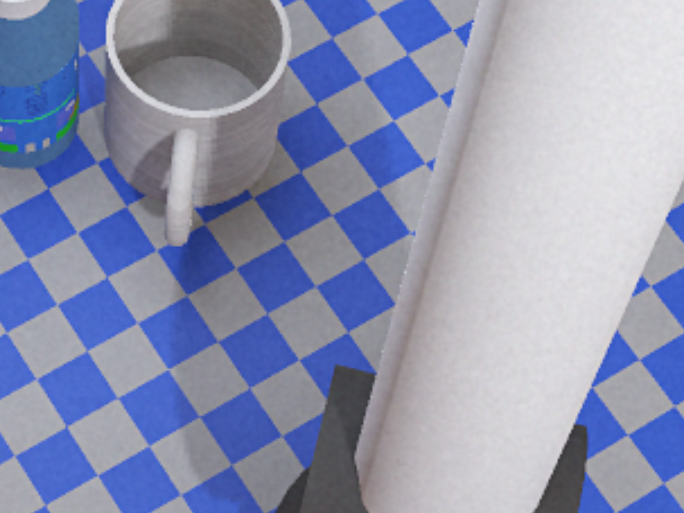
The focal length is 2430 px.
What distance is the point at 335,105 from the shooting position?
1058 mm

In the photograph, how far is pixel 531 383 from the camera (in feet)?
2.355

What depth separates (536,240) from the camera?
25.45 inches

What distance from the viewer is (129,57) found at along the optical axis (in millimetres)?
1031

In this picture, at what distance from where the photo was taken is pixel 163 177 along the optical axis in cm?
100.9
